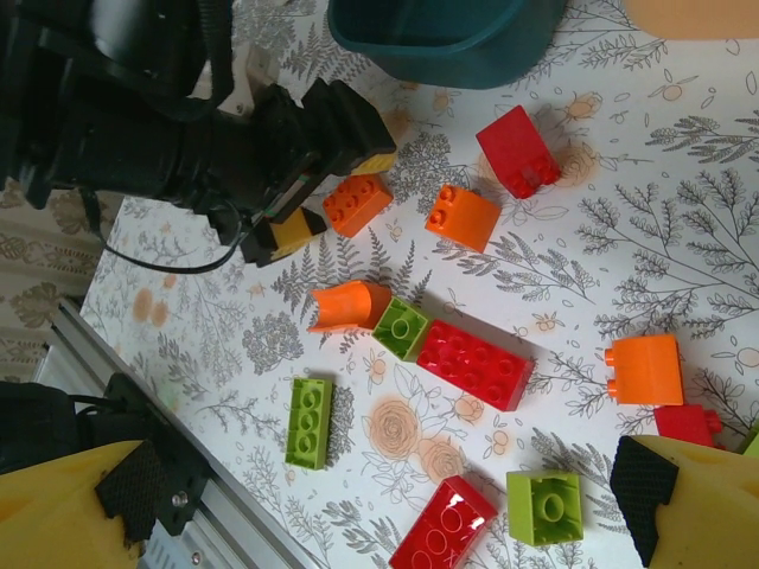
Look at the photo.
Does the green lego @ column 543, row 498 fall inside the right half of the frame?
Yes
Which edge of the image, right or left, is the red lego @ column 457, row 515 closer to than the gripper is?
Right
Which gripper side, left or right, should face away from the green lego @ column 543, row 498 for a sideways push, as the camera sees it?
Left
